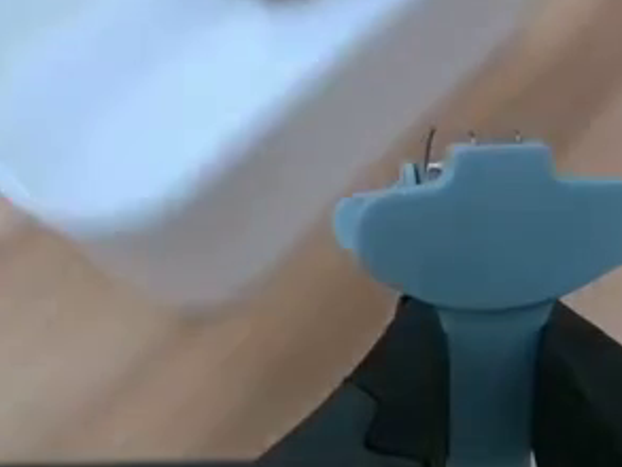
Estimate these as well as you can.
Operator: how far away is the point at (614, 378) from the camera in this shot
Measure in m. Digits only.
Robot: 0.072
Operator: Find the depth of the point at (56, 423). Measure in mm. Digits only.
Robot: 209
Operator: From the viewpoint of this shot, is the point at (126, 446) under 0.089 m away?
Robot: No
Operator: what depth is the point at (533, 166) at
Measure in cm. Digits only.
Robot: 8.4
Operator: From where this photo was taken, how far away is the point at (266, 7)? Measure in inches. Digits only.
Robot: 10.4
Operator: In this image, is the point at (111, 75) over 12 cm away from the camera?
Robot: Yes
